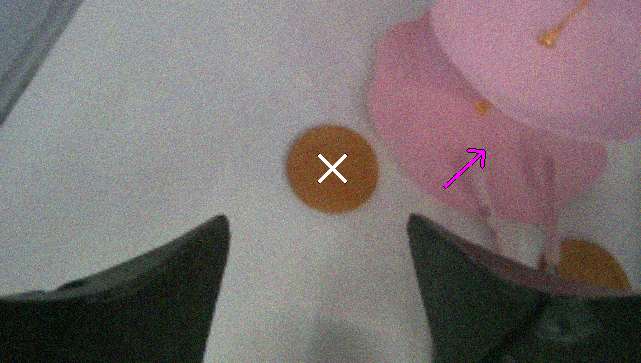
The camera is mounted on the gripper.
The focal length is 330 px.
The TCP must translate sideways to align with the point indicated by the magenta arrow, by 0.172 meters to the right.
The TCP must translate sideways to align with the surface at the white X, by 0.012 meters to the right.
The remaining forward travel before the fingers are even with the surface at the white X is 0.131 meters.
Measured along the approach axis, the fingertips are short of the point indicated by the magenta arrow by 0.159 meters.
